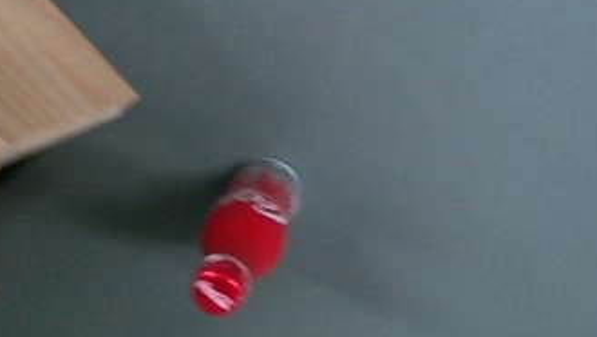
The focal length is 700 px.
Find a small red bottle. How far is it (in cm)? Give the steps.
Position in the image: (246, 225)
Edges: (209, 219), (282, 256)
Size in pixels = √((282 - 209)² + (256 - 219)²) = 82 px
True size ≈ 5.1 cm
Depth = focal length × true size / size in pixels = 700 × 5.1 / 82 = 43.5 cm
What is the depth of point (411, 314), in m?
0.57
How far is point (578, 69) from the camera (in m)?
0.52
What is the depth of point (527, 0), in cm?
50.8
